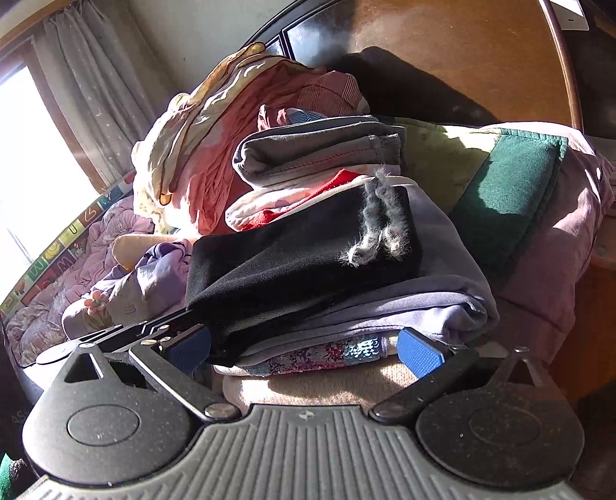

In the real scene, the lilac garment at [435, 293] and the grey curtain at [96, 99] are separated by 1959 millimeters, point to point.
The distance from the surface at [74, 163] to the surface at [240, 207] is 1704 millimeters.
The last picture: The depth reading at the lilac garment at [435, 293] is 159 millimeters.
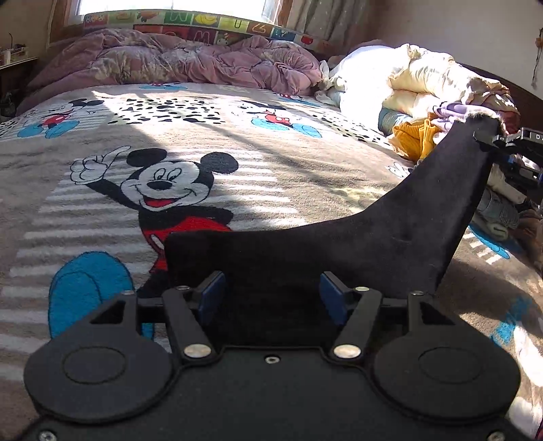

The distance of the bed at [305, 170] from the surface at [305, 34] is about 1530 millimeters.
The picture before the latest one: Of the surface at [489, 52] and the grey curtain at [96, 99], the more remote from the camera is the grey curtain at [96, 99].
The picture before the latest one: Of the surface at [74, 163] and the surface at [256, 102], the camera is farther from the surface at [74, 163].
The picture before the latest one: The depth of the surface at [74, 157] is 1260 millimeters.
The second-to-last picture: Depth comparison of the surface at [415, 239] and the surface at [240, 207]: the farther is the surface at [240, 207].
